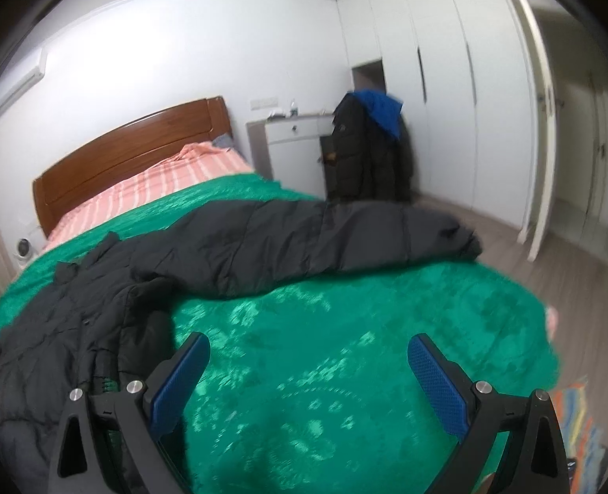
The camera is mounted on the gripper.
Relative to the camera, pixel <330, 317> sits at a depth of 0.187 m.
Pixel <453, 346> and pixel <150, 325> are 0.250 m apart.
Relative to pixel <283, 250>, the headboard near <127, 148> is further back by 1.094 m.
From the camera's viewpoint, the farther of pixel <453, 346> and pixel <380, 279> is pixel <380, 279>.
